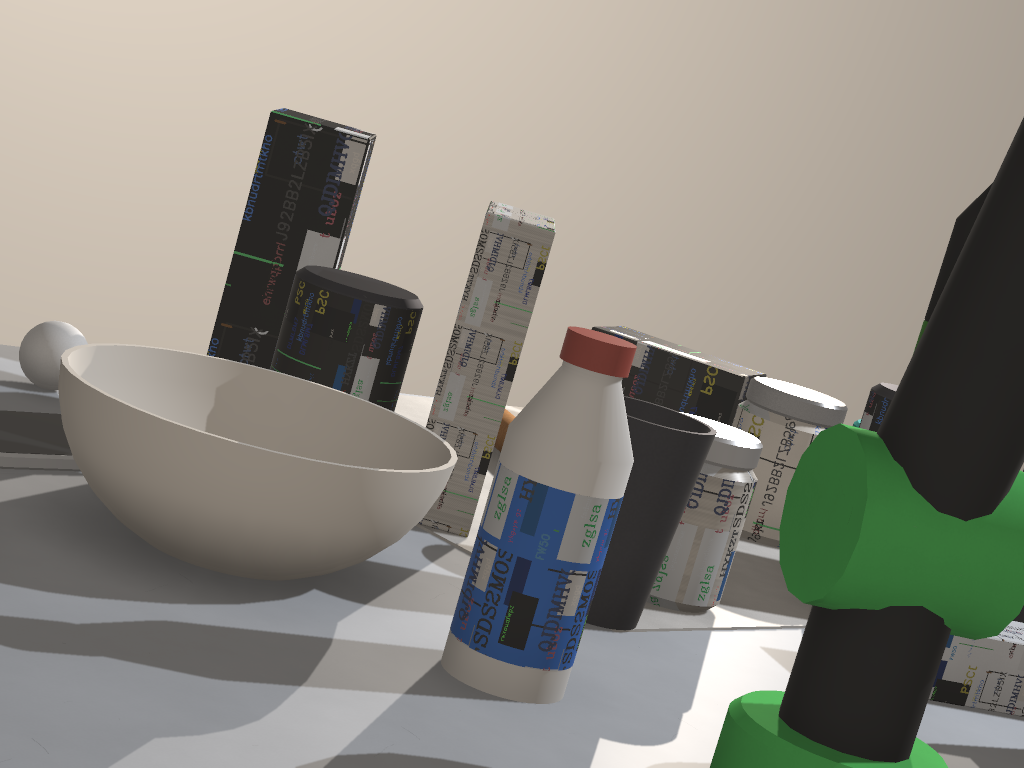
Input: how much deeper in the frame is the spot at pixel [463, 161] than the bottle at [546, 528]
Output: 4400 millimetres, approximately.
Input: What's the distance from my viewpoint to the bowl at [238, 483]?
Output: Roughly 844 millimetres.
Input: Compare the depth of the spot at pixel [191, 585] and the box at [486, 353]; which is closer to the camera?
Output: The spot at pixel [191, 585] is the nearer one.
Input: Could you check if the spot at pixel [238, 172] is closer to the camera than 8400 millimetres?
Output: yep
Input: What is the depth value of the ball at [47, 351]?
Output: Estimated at 1140 millimetres.
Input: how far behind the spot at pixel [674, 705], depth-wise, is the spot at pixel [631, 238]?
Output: I'd say 4639 millimetres.
